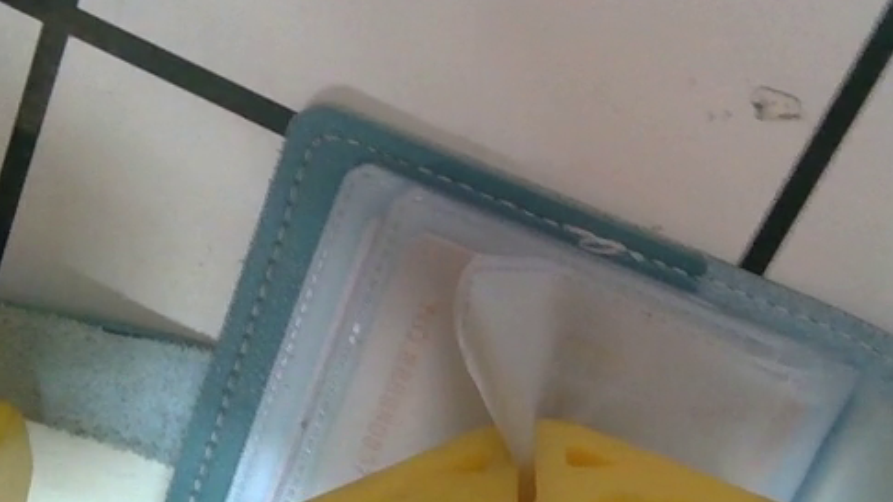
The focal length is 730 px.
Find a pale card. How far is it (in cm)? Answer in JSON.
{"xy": [539, 342], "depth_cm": 9.9}
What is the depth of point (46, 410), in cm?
11.1
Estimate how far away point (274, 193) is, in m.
0.101
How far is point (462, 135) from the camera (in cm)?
9.7
